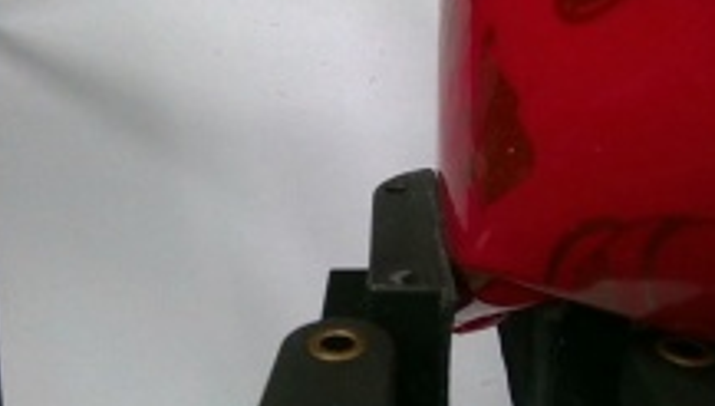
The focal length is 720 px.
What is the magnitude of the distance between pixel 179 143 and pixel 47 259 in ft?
0.18

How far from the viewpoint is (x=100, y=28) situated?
0.890ft

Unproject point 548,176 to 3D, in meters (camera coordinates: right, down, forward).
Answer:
(0.016, -0.002, 0.060)

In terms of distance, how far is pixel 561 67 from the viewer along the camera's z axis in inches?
2.25

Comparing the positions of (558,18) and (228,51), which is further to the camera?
(228,51)

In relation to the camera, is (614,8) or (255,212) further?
(255,212)

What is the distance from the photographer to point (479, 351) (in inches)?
7.85

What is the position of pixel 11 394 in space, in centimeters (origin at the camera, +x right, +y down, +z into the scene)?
(-8.2, 4.5, 17.6)

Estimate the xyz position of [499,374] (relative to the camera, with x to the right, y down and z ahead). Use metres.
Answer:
(0.039, 0.047, 0.196)

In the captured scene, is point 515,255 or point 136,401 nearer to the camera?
point 515,255

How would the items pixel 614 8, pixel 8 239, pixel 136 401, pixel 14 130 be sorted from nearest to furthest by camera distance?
pixel 614 8, pixel 136 401, pixel 8 239, pixel 14 130

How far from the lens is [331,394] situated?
64 mm

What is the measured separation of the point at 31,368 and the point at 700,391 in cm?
16.3

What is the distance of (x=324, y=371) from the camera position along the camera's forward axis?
0.07 metres

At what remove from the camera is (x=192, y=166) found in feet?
0.76

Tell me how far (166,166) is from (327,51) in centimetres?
8.5

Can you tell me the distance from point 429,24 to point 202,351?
174mm

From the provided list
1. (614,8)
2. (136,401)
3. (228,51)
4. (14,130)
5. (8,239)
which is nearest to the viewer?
(614,8)

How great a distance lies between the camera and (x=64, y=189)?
21.9cm

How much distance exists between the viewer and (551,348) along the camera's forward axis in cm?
7.4

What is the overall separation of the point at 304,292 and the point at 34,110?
0.365 feet

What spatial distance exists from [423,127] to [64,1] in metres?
0.15

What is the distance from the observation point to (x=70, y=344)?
187 mm
